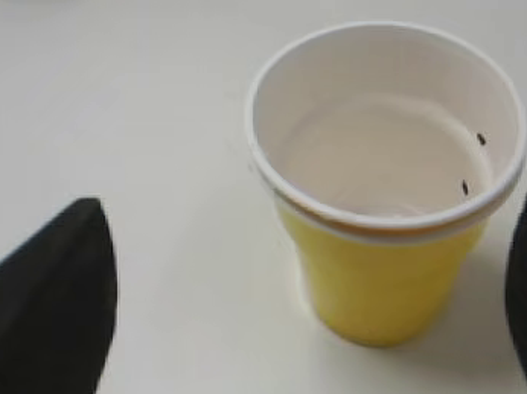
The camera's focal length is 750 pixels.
Input: If the gripper were to line up with the paper cup, would it shift left or right? Tell me briefly.
Output: Right, no doubt.
Input: remaining end effector advance to the paper cup? Give it in centimetres. Tell me briefly.
Output: Estimated 10.4 centimetres.
